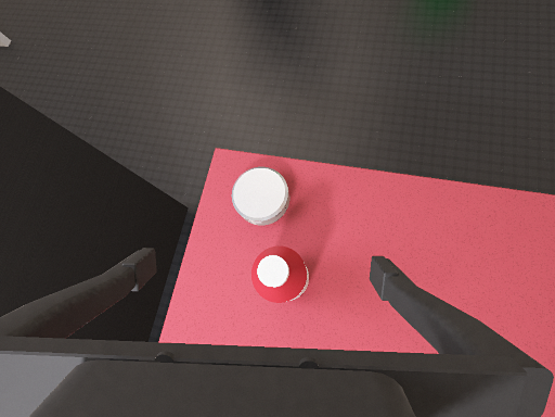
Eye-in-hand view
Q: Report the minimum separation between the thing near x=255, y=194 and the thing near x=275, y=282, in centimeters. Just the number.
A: 5.2
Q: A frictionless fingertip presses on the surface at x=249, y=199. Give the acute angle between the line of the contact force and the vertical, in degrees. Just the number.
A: 0
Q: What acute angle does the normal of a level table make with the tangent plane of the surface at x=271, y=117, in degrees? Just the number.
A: 90
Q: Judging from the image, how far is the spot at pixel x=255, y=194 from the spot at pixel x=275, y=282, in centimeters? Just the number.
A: 17.4
